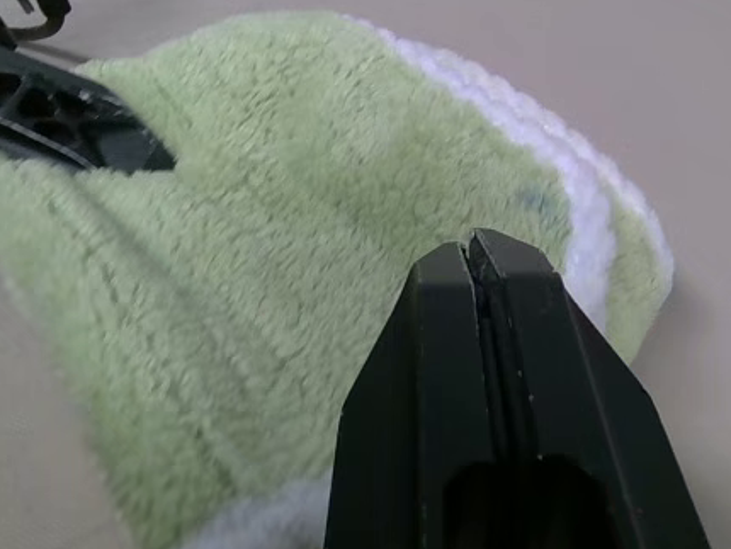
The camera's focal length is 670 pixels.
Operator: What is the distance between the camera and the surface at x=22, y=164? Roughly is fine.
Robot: The surface at x=22, y=164 sits 0.14 m from the camera.
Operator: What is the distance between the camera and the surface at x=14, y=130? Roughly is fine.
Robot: The surface at x=14, y=130 sits 0.15 m from the camera.
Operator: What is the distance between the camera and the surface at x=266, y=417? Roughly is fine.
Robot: The surface at x=266, y=417 sits 0.10 m from the camera.
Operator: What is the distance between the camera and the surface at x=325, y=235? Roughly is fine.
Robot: The surface at x=325, y=235 sits 0.13 m from the camera.
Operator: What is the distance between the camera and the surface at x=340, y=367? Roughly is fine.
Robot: The surface at x=340, y=367 sits 0.11 m from the camera.
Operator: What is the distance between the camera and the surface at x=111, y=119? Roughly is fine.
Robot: The surface at x=111, y=119 sits 0.15 m from the camera.
